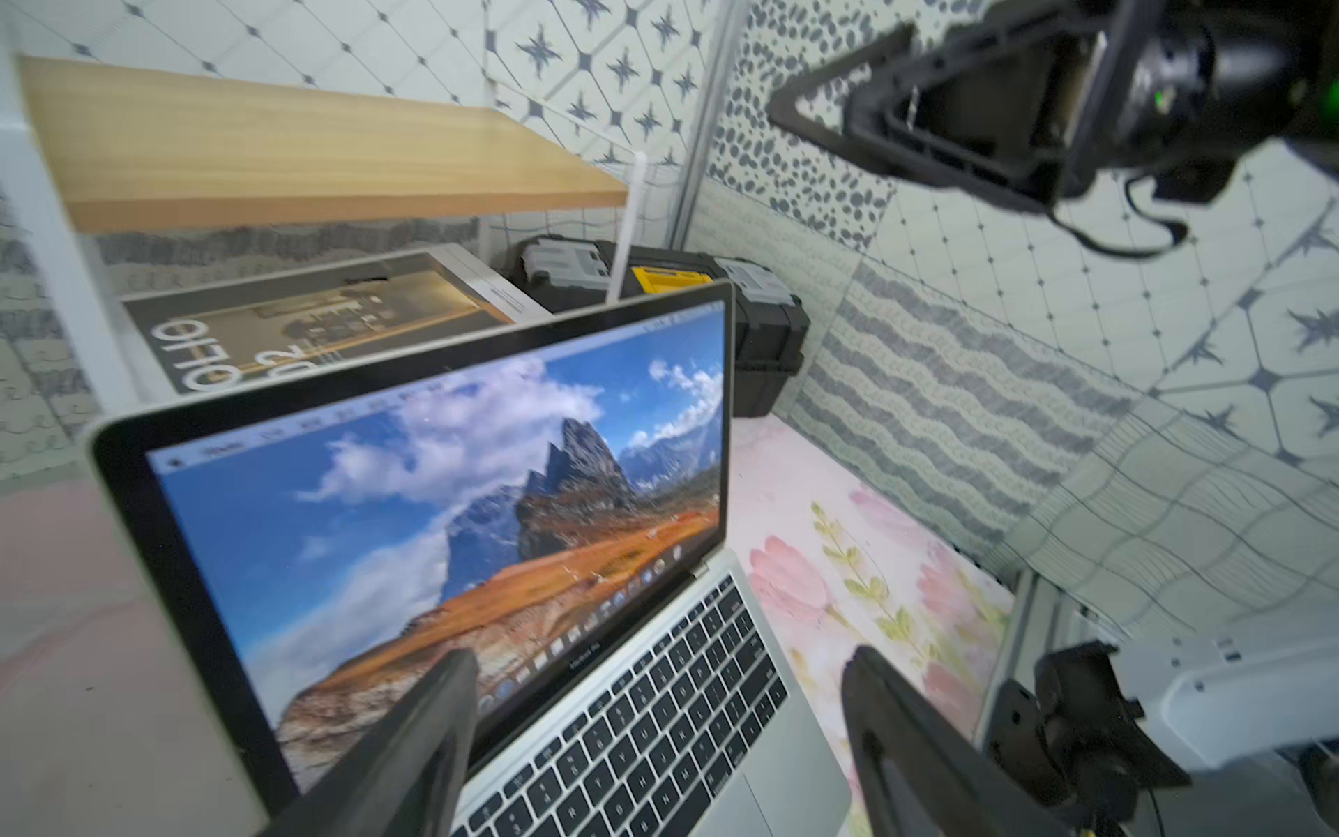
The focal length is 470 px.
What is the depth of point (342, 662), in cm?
19.3
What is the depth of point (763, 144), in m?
0.743
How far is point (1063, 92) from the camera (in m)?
0.156
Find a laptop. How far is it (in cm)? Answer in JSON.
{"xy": [476, 492], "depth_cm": 22.2}
